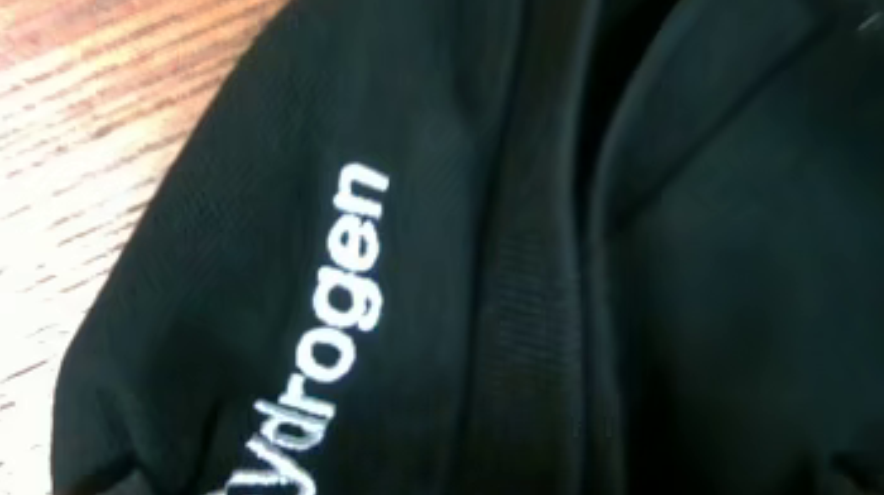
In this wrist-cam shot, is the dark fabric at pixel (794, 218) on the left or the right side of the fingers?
Right

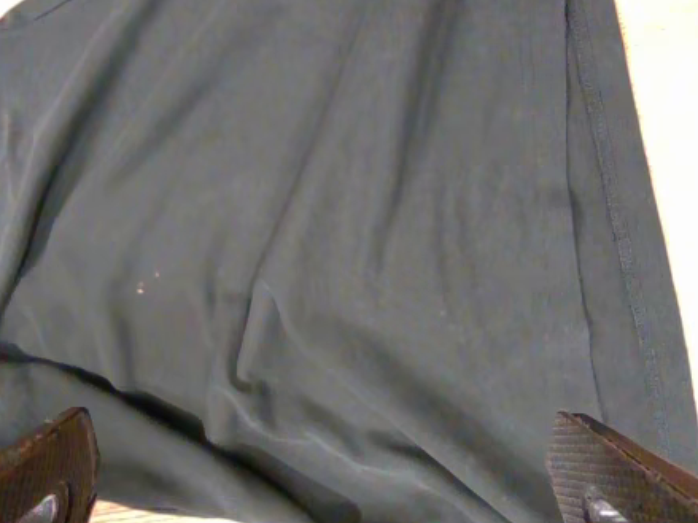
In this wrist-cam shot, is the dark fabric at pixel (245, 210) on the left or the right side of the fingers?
Left

